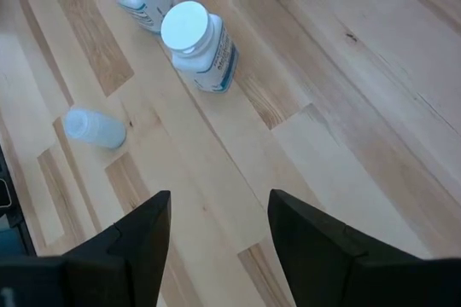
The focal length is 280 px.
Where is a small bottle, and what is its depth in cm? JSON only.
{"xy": [91, 127], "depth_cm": 27.1}
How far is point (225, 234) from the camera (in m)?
0.26
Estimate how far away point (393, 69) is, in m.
0.23
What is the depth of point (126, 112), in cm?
32.3
